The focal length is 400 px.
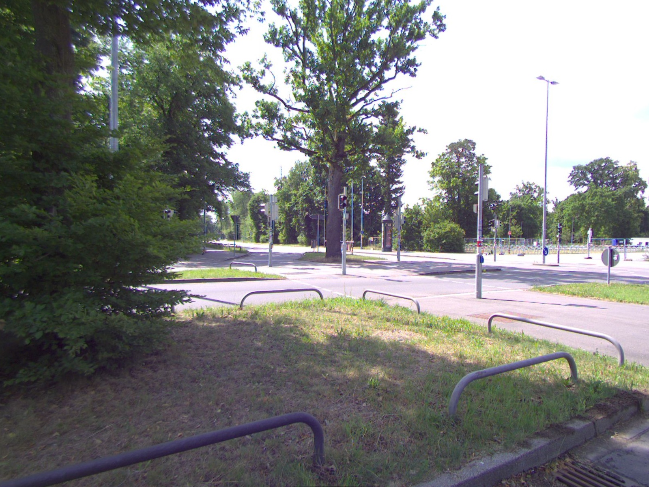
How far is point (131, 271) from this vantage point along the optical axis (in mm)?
4045

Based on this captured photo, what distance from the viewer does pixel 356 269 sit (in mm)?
17550

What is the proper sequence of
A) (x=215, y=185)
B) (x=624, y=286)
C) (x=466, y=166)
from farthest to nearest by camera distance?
(x=466, y=166) → (x=215, y=185) → (x=624, y=286)

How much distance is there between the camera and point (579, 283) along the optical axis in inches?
491

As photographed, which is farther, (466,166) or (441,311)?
(466,166)

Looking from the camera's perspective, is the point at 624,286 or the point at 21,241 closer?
the point at 21,241

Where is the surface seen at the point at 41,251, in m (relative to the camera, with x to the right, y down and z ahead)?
(-2.36, 0.06, 3.42)

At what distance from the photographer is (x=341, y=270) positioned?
646 inches

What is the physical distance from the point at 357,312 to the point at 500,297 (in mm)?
4802

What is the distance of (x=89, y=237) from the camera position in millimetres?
3558

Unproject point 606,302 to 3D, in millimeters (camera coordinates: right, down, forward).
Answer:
(6732, 1355, 9314)

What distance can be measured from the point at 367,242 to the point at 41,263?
228 feet

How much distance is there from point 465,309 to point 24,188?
7473mm

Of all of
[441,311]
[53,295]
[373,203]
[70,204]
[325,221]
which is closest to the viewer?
[70,204]

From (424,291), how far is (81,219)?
30.2 ft

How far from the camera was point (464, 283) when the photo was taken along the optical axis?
13.4m

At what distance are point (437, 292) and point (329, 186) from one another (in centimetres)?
1453

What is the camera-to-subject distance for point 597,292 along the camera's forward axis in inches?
427

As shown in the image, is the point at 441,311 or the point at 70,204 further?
the point at 441,311

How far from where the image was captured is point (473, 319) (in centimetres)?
702

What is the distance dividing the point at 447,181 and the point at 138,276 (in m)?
78.4

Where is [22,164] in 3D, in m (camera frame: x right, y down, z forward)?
(-2.85, -0.72, 3.87)

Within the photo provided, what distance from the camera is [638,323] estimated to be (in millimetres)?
7068
